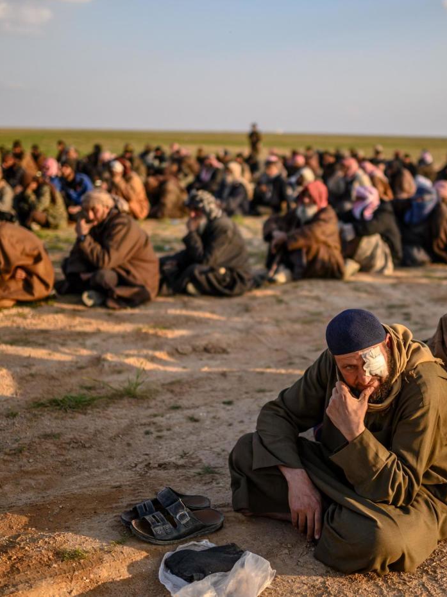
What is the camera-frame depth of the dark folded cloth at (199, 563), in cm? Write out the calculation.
Edges: (163, 563), (244, 553)
Actual span parallel to the image plane ≈ 34.4 cm
Span in the image = √((244 − 163)² + (563 − 553)²) = 82 px
Focal length ≈ 700 px
Distance from the camera = focal length × actual span ÷ span in the image = 700 × 34.4 ÷ 82 = 293.7 cm
